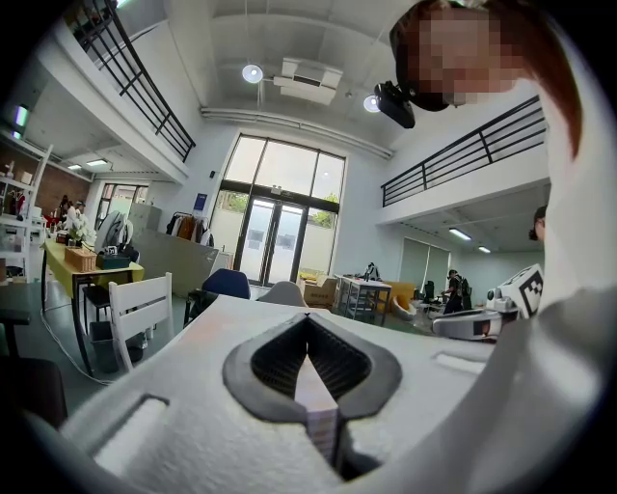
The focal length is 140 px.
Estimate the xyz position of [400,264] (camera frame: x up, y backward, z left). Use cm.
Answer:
(-71.6, -441.9, -311.2)

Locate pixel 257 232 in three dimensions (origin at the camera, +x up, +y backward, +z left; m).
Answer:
(0.318, -3.840, 1.376)

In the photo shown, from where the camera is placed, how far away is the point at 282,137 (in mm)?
3921

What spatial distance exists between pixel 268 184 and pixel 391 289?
16.086 ft

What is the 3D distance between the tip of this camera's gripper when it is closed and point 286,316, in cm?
73.0

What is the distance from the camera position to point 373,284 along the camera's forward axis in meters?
2.593

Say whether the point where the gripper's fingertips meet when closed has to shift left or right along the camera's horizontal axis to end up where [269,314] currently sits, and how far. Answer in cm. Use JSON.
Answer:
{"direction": "left", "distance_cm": 21.9}

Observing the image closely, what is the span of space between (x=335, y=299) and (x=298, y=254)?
5.188 ft

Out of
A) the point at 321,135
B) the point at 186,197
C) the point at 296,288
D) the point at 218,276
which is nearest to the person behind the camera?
the point at 218,276

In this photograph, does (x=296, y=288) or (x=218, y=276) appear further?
(x=296, y=288)

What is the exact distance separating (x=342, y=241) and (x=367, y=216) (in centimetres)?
115.5

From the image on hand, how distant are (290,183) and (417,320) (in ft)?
18.057

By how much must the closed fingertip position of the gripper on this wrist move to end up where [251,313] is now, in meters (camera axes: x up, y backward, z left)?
(-0.309, -0.579, 0.306)

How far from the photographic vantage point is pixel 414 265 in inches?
182.81

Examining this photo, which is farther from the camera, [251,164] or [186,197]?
[251,164]

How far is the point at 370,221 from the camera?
421.3 cm

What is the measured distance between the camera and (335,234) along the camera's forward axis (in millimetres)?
4188

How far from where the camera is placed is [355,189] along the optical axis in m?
4.160

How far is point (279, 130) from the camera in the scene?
3.746 metres

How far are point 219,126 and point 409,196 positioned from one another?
5905 mm

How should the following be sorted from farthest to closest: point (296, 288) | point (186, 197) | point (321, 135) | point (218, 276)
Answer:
1. point (321, 135)
2. point (186, 197)
3. point (296, 288)
4. point (218, 276)

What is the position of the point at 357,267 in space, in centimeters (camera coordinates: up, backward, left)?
(-69.8, -406.7, -141.3)

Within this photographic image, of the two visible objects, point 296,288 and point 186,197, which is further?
point 186,197

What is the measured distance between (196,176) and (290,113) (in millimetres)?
3315

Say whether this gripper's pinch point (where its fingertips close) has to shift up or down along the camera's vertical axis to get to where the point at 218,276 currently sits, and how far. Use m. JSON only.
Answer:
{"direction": "down", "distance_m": 0.245}

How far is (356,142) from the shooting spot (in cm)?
387.1

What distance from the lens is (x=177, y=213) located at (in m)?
2.886
